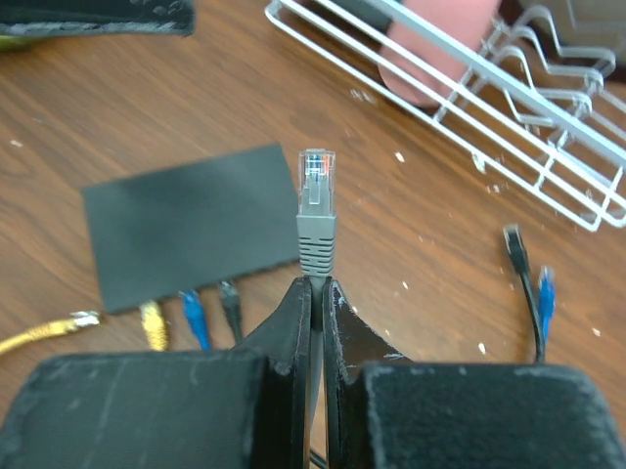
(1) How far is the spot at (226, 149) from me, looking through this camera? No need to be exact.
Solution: ~340 millimetres
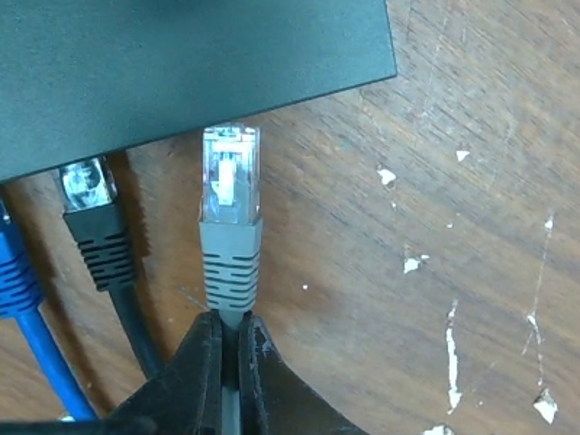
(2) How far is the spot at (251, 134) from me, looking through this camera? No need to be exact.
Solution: ~125 millimetres
